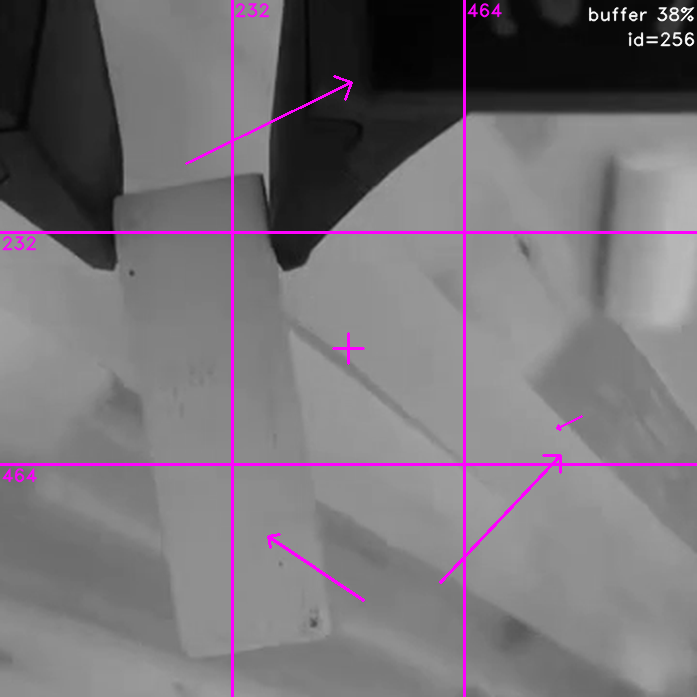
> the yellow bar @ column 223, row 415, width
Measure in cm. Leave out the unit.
2.5
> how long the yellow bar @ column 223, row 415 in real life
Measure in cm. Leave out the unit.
7.7
